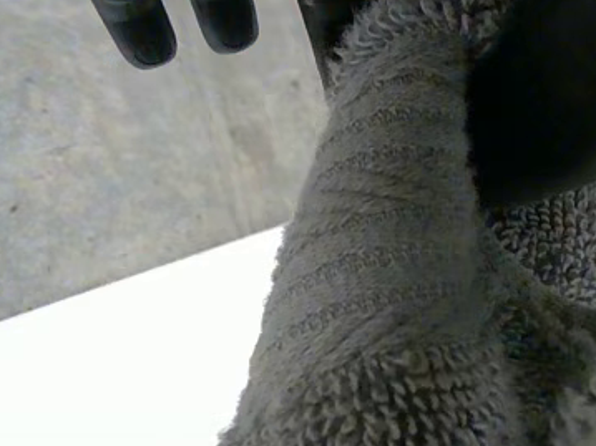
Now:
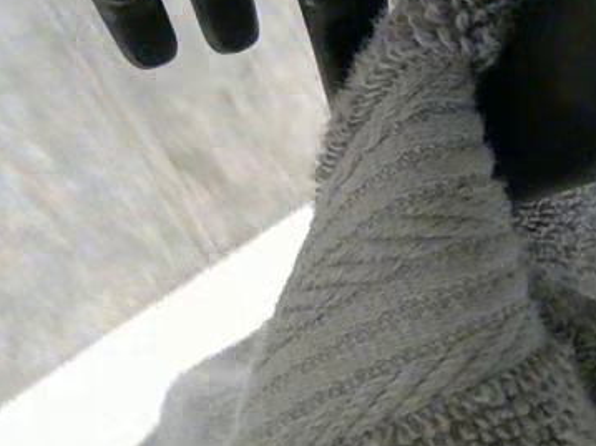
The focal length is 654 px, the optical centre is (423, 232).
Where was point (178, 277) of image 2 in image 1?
[208, 237]
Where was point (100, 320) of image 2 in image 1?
[129, 257]
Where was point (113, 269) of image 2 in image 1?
[153, 215]
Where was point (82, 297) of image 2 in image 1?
[119, 233]
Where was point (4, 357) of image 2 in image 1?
[39, 268]
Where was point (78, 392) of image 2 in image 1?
[92, 318]
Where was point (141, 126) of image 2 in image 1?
[212, 94]
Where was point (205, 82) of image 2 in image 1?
[279, 66]
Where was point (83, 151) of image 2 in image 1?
[155, 104]
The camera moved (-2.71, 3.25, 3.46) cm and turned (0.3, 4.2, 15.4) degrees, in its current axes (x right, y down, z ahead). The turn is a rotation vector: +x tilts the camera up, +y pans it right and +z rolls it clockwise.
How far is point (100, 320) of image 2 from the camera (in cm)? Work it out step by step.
In image 1: (129, 257)
Lens distortion: small
Without the rotation = (129, 257) rotated by (-0.3, -4.2, -15.4) degrees = (88, 348)
Shift in y = 348 - 320 = 28 px
Pixels from centre = 348 - 232 = 116 px
Depth = (focal length · move down - pixels from centre · move ahead) / shift = (654 · 3.25 - 116 · 3.46) / 28 = (2125.5 - 401.36) / 28 = 1724.14 / 28 = 61.6 cm
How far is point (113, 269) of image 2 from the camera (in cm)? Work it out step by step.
In image 1: (153, 215)
Lens distortion: small
Without the rotation = (153, 215) rotated by (-0.3, -4.2, -15.4) degrees = (101, 299)
Shift in y = 299 - 269 = 30 px
Pixels from centre = 299 - 232 = 67 px
Depth = (focal length · move down - pixels from centre · move ahead) / shift = (654 · 3.25 - 67 · 3.46) / 30 = (2125.5 - 231.82) / 30 = 1893.68 / 30 = 63.1 cm
